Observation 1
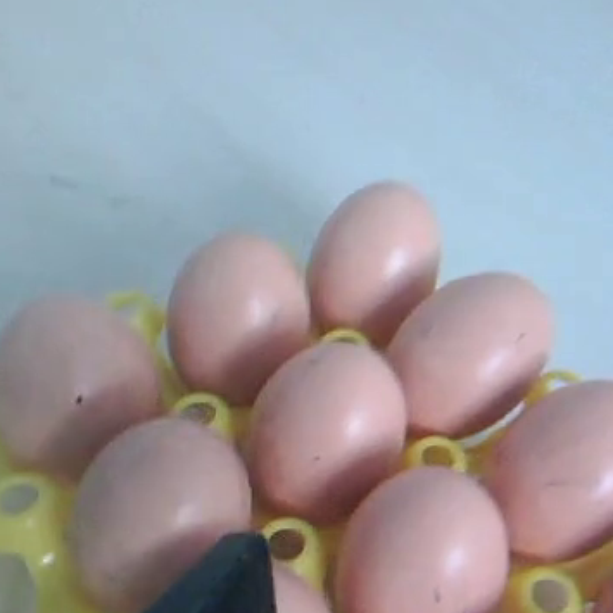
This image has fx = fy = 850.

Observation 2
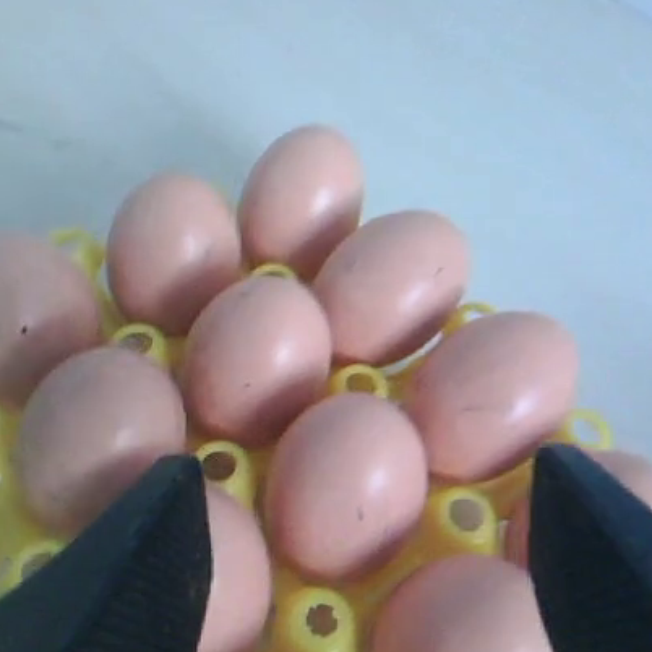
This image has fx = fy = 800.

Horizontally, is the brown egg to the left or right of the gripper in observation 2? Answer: left
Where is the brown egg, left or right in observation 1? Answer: left
